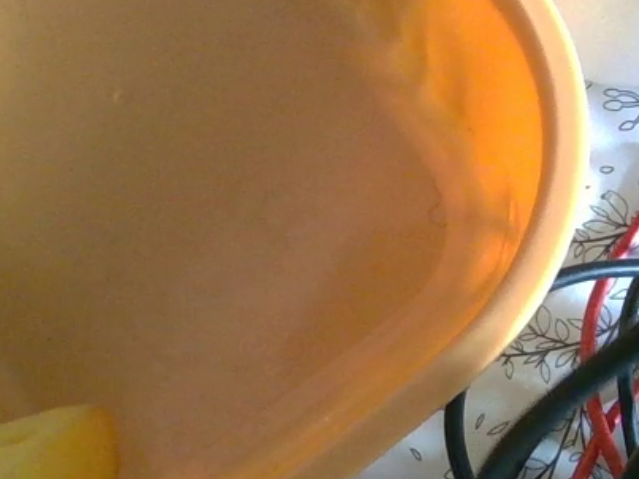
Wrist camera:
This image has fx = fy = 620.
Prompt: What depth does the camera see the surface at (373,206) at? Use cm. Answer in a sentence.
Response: The camera's distance to the surface at (373,206) comes out to 15.8 centimetres.

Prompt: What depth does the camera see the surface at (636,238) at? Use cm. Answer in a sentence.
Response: The camera's distance to the surface at (636,238) comes out to 14.0 centimetres.

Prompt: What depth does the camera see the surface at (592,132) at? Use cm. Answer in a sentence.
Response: The camera's distance to the surface at (592,132) comes out to 15.0 centimetres.

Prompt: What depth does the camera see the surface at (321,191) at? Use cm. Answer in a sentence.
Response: The camera's distance to the surface at (321,191) comes out to 16.3 centimetres.

